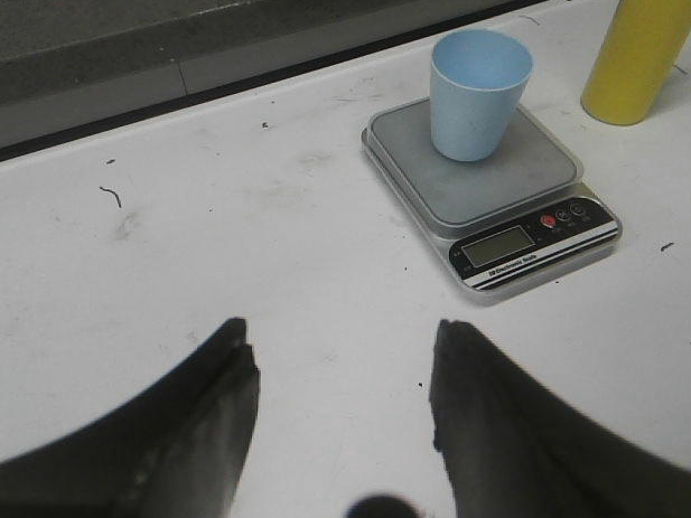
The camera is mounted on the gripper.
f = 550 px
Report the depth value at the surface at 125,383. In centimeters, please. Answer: 38.4 cm
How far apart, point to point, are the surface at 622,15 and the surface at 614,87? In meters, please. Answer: 0.065 m
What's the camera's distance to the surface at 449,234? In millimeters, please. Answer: 421 mm
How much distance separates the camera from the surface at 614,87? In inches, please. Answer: 20.2 in
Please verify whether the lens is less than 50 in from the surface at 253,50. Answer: yes
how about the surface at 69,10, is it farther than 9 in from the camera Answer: yes
